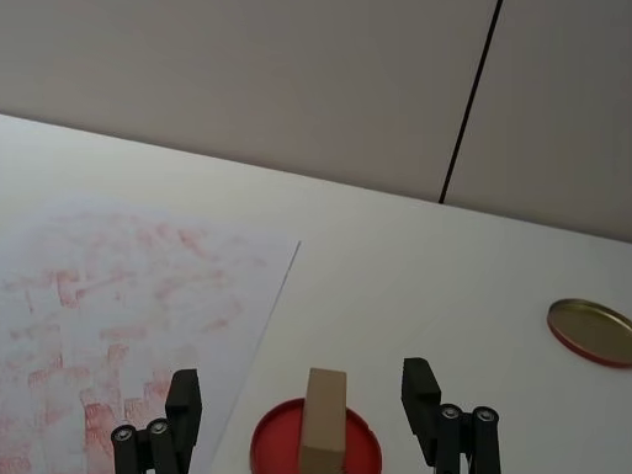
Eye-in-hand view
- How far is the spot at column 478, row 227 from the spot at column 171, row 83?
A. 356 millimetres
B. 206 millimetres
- A
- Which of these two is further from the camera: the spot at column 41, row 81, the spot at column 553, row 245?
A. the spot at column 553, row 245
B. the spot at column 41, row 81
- B
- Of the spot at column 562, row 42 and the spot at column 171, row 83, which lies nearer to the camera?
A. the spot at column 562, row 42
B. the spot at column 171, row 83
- A
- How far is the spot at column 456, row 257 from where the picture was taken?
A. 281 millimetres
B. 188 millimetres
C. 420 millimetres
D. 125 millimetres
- C
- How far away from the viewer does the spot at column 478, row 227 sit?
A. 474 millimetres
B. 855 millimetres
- A
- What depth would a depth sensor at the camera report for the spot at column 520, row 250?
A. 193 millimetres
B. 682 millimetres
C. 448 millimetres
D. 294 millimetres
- C
